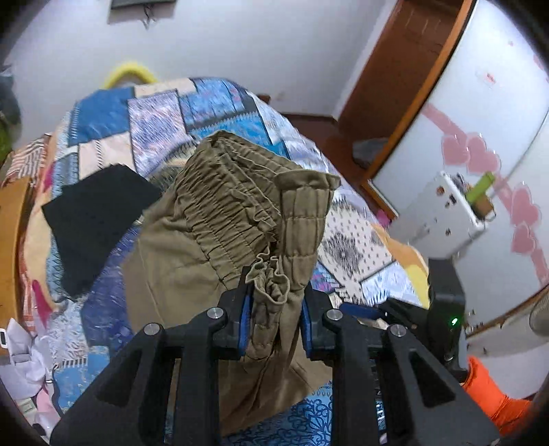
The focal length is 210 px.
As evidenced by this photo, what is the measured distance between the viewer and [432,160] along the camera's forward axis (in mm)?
1022

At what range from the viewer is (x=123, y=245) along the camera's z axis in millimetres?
257

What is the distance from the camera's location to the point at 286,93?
1.669m

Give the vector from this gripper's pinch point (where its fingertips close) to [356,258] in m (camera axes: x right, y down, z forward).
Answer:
(0.168, 0.041, 0.281)

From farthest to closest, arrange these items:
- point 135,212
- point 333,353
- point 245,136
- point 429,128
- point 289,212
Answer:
point 429,128 > point 245,136 > point 135,212 > point 289,212 > point 333,353

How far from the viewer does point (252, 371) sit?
0.092 metres

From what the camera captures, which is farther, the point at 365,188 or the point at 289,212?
the point at 365,188

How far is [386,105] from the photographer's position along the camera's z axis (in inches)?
64.75

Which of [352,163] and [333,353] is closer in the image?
[333,353]

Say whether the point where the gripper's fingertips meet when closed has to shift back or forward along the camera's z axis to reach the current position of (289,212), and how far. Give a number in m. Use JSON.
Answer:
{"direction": "back", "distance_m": 0.040}

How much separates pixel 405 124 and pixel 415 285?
1.159 meters

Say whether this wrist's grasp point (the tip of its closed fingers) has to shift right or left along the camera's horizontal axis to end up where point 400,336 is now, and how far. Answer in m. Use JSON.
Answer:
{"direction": "right", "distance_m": 0.046}

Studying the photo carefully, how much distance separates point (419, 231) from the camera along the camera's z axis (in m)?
0.893

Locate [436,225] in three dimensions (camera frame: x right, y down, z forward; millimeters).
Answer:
(775, 17, 797)

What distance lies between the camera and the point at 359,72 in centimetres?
172.0

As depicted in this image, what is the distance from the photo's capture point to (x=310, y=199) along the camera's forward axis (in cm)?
8.9

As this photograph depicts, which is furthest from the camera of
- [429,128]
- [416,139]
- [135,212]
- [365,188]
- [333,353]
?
[365,188]

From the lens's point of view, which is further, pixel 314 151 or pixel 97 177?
pixel 314 151

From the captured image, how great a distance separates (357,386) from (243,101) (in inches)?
27.73

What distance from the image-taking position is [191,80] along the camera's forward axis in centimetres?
56.6

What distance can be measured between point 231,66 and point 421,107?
132.8cm

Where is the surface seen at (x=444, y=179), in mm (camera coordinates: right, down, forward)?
(803, -200, 750)

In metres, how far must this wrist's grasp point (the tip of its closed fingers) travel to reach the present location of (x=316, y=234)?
0.053

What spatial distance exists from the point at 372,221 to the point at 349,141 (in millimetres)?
1803

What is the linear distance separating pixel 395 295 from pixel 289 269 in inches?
15.10

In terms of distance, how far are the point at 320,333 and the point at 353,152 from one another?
196.6cm

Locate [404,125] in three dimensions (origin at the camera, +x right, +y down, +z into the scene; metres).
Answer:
(0.835, -0.623, 1.070)
